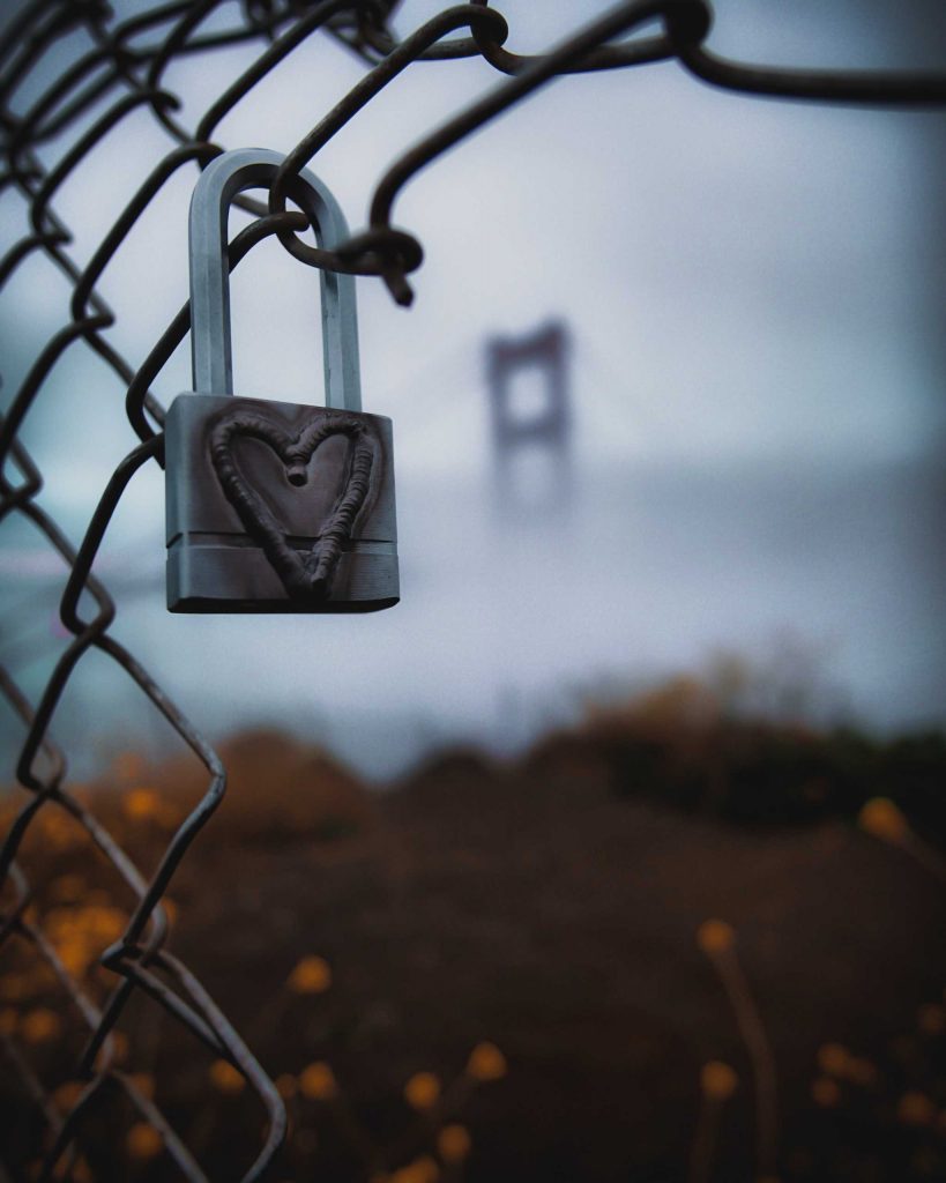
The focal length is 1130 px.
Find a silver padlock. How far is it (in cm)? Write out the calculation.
Position in the image: (270, 453)
Edge pixels: (246, 151), (292, 609)
Size in the image = sqrt((292 - 246)^2 + (609 - 151)^2) = 460 px
Real size: about 9.9 cm
Distance from the camera = focal length * real size / size in the image = 1130 * 9.9 / 460 = 24.3 cm
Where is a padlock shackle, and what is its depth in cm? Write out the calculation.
Position in the image: (217, 274)
Edge pixels: (220, 155), (329, 406)
Size in the image = sqrt((329 - 220)^2 + (406 - 155)^2) = 274 px
Real size: about 6.1 cm
Distance from the camera = focal length * real size / size in the image = 1130 * 6.1 / 274 = 25.2 cm
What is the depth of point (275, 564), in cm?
23.6
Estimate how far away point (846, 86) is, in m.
0.170
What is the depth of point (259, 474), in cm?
24.3
